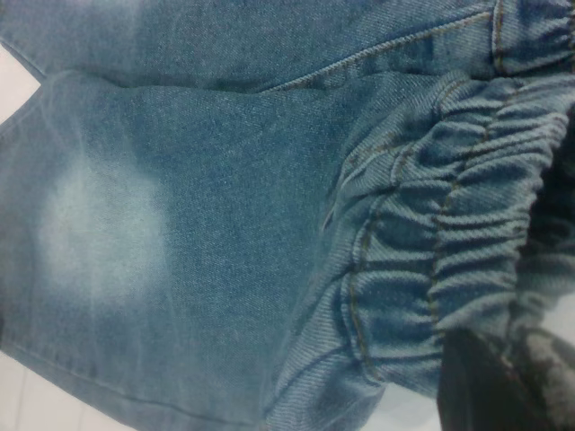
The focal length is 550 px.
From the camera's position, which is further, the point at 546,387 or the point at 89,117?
the point at 89,117

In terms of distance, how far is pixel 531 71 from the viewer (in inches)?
7.18

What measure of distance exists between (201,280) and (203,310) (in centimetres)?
1.5

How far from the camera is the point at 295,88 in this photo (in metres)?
0.248

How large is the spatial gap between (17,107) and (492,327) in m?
0.424

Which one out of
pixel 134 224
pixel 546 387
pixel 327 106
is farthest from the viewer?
pixel 134 224

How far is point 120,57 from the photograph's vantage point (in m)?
0.340

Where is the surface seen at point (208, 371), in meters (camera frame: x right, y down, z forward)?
(-0.038, 0.078, 0.284)

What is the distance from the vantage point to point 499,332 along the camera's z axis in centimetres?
12.1

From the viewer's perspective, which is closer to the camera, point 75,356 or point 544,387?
point 544,387

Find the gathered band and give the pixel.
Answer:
[466, 224]

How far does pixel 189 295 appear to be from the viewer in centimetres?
29.2

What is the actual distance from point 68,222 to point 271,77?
0.197m

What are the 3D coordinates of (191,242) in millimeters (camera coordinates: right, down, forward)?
(-49, 12, 294)

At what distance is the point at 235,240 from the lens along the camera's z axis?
0.273 metres

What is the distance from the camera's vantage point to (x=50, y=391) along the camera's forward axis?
16.49 inches

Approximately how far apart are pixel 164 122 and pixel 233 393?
5.87 inches

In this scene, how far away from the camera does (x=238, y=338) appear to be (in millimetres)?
270
